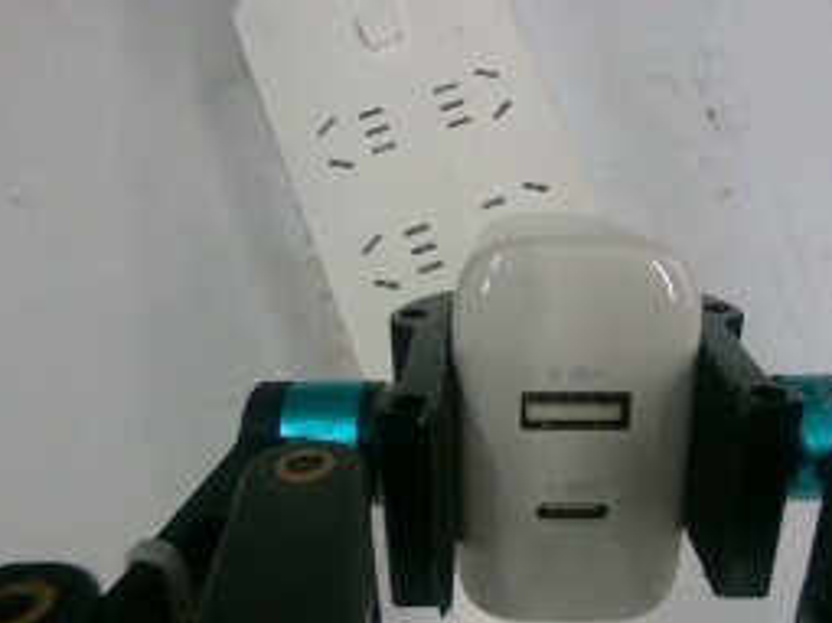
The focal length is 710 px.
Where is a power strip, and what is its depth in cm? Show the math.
Location: (422, 138)
Opposite edges: (301, 194), (549, 104)
Span in the image = √((549 - 301)² + (194 - 104)²) = 264 px
Actual span ≈ 8.4 cm
Depth = focal length · actual span / span in the image = 710 · 8.4 / 264 = 22.6 cm
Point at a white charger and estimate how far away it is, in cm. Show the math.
Location: (575, 298)
Opposite edges: (464, 419), (686, 419)
Span in the image = 686 - 464 = 222 px
Actual span ≈ 3.1 cm
Depth = focal length · actual span / span in the image = 710 · 3.1 / 222 = 9.9 cm
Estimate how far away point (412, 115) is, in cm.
22.5
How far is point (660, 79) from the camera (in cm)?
26.4
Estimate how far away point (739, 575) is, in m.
0.09
